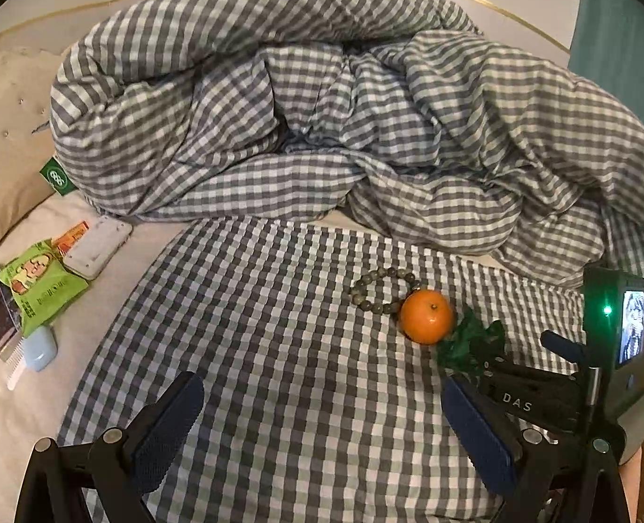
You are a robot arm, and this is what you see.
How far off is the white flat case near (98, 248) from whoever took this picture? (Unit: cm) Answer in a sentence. The white flat case near (98, 248) is at a depth of 30.3 cm.
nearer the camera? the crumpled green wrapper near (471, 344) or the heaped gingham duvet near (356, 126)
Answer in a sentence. In the depth comparison of the crumpled green wrapper near (471, 344) and the heaped gingham duvet near (356, 126), the closer one is the crumpled green wrapper.
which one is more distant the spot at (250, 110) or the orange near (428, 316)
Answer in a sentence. Measured from the camera, the farther of the spot at (250, 110) and the orange near (428, 316) is the spot at (250, 110).
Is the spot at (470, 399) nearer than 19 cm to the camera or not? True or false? True.
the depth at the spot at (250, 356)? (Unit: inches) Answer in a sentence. The distance between the lens and the spot at (250, 356) is 9.7 in.
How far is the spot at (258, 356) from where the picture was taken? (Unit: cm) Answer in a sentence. The distance between the lens and the spot at (258, 356) is 24.8 cm.
